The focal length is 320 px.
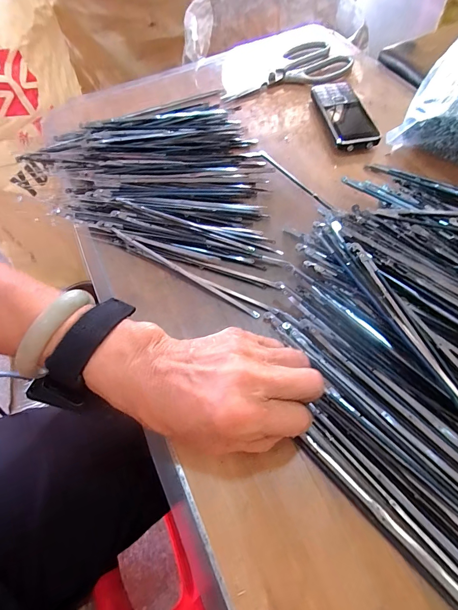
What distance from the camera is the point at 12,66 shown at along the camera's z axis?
57.0cm

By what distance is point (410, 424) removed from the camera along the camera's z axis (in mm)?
227

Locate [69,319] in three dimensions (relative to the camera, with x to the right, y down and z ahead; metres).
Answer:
(-0.106, 0.010, 0.215)

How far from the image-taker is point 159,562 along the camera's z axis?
69.8 cm

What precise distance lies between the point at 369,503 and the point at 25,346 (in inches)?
9.84

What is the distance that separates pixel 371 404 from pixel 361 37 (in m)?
0.652

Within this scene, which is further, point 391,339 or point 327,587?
point 391,339

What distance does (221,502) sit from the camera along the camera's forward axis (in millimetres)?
226

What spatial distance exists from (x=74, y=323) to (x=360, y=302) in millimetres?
211

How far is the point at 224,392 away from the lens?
0.185 m

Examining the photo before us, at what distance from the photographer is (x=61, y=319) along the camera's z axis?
0.212 m

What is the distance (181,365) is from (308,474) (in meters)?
0.122

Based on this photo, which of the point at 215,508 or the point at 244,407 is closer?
the point at 244,407

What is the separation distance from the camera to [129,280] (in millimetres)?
326

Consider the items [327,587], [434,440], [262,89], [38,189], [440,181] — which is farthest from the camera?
[38,189]

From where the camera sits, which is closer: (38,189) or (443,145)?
(443,145)

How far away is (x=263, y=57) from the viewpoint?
48.1cm

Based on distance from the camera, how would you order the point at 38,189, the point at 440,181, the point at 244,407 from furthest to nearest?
1. the point at 38,189
2. the point at 440,181
3. the point at 244,407

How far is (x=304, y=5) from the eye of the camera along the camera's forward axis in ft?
2.356

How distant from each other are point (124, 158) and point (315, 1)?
2.161 ft

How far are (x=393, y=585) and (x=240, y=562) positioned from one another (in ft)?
0.308

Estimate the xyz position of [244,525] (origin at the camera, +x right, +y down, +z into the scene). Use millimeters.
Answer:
(10, 149, 218)

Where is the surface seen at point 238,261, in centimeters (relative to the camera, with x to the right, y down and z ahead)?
(1.0, -4.3, 31.9)
